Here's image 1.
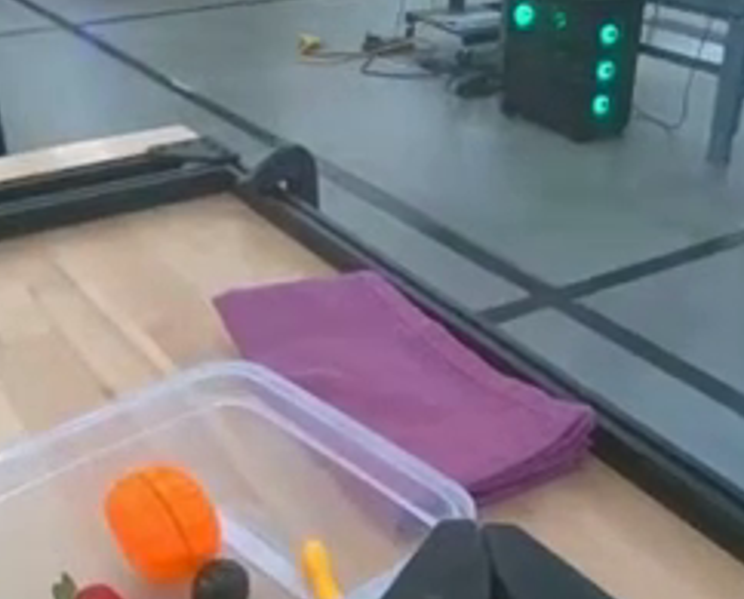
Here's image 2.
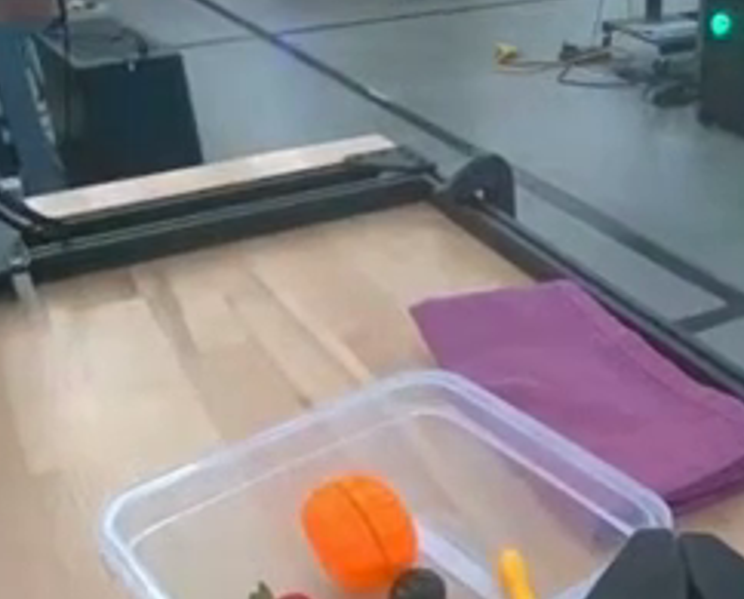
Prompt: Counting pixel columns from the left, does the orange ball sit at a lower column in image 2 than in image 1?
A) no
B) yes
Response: A

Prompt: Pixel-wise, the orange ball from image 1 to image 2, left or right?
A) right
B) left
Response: A

